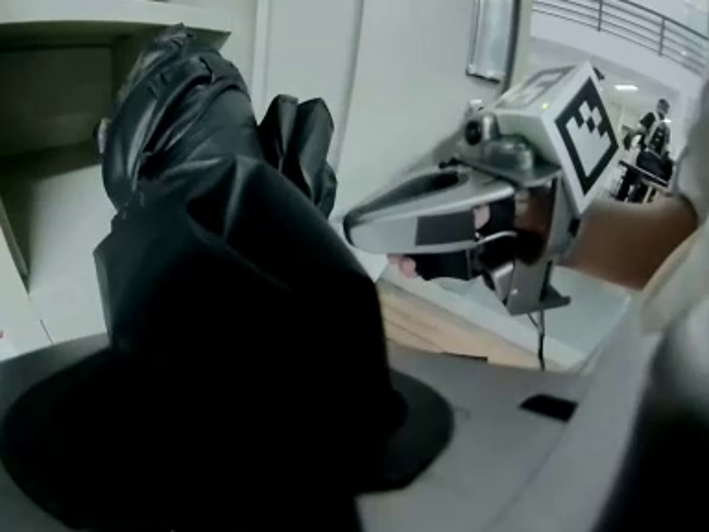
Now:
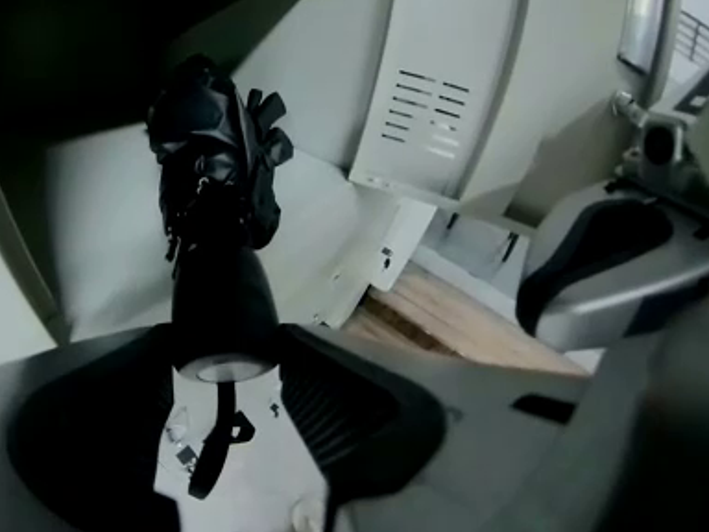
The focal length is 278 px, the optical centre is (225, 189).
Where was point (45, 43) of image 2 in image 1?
[30, 102]
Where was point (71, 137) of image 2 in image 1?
[46, 176]
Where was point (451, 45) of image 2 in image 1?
[306, 92]
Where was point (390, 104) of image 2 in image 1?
hidden
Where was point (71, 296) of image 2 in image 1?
[38, 270]
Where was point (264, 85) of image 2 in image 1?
hidden
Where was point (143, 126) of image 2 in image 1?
[104, 167]
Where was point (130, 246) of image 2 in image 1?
[78, 245]
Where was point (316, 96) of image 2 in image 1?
hidden
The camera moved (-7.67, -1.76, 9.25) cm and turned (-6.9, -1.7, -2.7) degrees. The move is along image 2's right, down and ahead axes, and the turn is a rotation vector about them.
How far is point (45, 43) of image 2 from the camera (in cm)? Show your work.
Same point in image 1: (30, 102)
Lens distortion: too large to triangulate
Estimated depth ~ 34.3 cm
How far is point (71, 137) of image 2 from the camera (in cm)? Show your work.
Same point in image 1: (46, 176)
Lens distortion: too large to triangulate
Estimated depth ~ 29.7 cm
